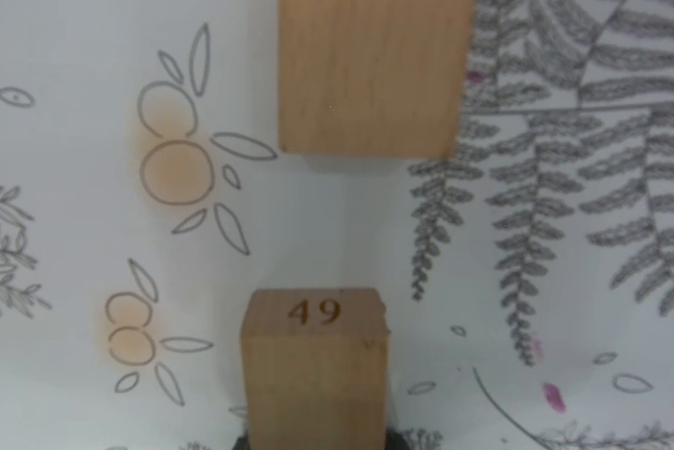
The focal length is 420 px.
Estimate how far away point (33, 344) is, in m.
0.089
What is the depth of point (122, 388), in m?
0.092
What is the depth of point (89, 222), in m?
0.079
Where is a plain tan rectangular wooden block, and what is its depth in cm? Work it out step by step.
Position in the image: (314, 336)
Edge pixels: (249, 440), (384, 440)
Size in pixels = 384 - 249 = 135 px
Actual size ≈ 2.5 cm
Depth = focal length × actual size / size in pixels = 420 × 2.5 / 135 = 7.8 cm
